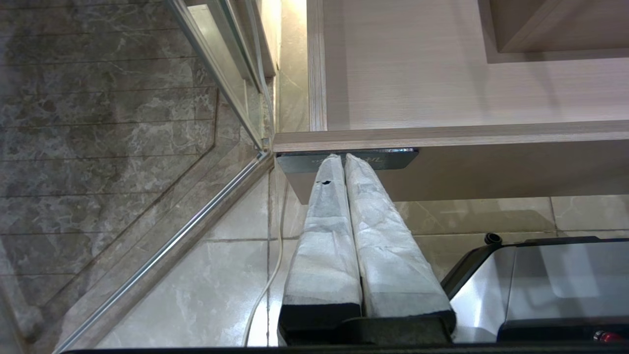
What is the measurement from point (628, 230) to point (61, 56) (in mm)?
1262

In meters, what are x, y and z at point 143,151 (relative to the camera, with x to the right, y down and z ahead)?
(-0.355, -0.063, 0.665)

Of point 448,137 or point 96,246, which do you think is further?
point 96,246

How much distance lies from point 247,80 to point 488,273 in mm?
511

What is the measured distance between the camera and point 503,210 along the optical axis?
0.636 metres

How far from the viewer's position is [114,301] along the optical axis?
0.579 m

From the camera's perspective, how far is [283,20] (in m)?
0.759

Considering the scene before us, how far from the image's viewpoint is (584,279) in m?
0.380

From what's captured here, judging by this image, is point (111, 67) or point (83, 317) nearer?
point (83, 317)

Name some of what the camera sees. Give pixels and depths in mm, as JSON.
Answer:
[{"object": "dark label", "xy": [393, 160], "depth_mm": 223}]

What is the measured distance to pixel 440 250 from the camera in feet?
2.045

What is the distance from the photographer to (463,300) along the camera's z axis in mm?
378

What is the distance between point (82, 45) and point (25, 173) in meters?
0.316

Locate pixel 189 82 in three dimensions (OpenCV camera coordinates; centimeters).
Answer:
(-27.6, -22.1, 70.7)

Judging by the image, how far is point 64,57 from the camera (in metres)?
0.733

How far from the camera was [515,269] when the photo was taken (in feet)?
1.258

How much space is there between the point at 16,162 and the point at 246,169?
0.492 meters

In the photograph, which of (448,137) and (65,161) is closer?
(448,137)
